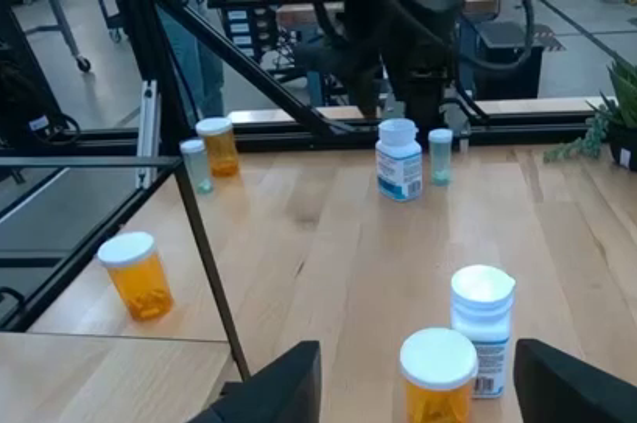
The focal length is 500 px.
Is the strip of image to the left of the white cap near <438, 358> wider than the strip to its right? yes
To centre the white cap near <438, 358> by extending the frame, which side should I extend, right or left? right
